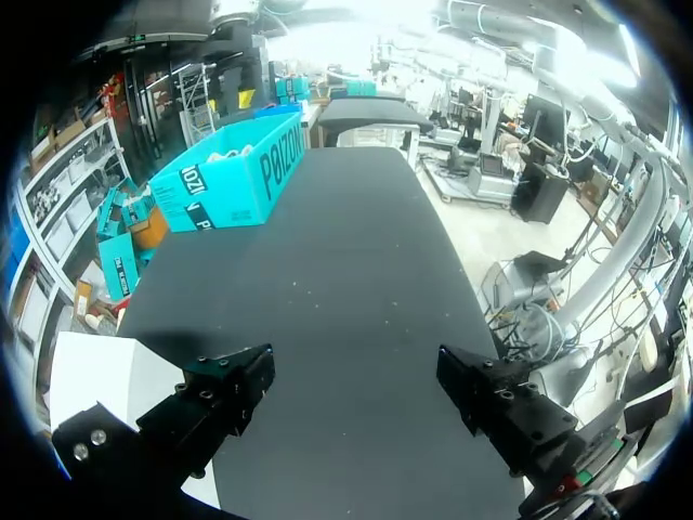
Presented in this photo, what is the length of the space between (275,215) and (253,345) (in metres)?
0.299

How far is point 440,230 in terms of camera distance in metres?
0.442

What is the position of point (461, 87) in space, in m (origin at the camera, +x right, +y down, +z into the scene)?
(1.683, -2.694, 2.401)

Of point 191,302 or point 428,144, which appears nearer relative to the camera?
point 191,302

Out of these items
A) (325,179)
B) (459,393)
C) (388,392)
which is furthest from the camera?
(325,179)

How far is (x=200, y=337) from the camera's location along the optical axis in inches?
11.24

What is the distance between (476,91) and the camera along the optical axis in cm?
225.9

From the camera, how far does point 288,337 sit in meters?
0.294

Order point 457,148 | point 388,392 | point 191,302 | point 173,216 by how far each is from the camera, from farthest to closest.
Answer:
point 457,148 > point 173,216 > point 191,302 > point 388,392

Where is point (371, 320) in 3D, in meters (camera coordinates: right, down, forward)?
(0.029, 0.077, 0.312)

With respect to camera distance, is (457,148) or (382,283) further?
(457,148)

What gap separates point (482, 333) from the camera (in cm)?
29.0

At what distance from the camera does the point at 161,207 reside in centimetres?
38.6

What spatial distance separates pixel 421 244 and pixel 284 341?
0.292 meters

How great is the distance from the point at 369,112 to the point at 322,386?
1.604 meters

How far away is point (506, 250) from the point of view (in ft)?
4.333

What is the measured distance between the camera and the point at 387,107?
4.847 ft

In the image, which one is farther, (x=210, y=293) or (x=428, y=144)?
(x=428, y=144)

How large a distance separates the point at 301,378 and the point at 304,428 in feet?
0.214

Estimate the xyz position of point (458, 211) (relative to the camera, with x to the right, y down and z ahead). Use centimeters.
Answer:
(83.3, -40.7, 161.4)

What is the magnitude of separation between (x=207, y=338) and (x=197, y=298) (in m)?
0.087

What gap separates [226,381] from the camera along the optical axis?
64 millimetres

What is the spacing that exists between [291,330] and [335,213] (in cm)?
27.4
